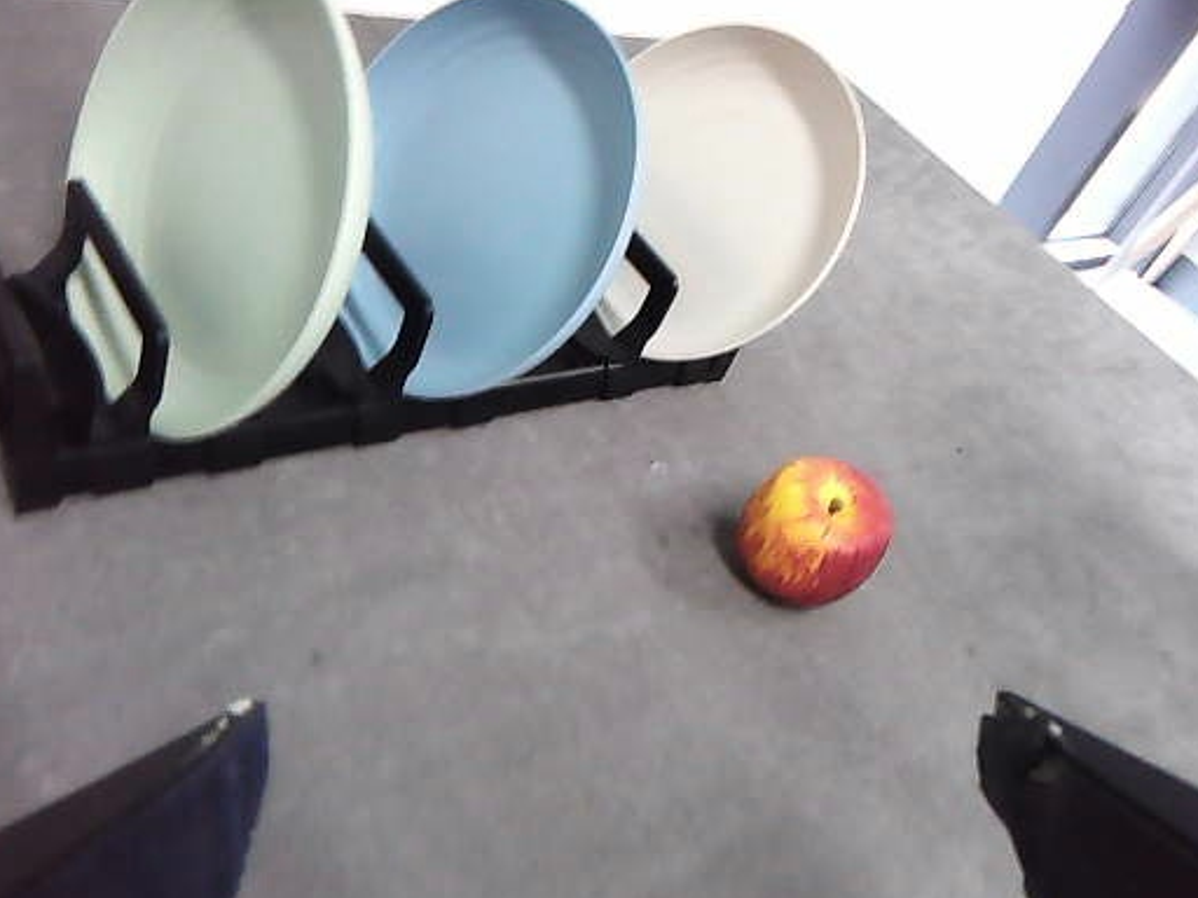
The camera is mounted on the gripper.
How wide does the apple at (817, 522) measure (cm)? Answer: Approximately 6.9 cm
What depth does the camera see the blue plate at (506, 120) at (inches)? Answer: Approximately 21.0 in
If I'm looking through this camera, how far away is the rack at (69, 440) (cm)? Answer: Approximately 42.9 cm
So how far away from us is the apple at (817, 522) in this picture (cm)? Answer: Approximately 51.4 cm
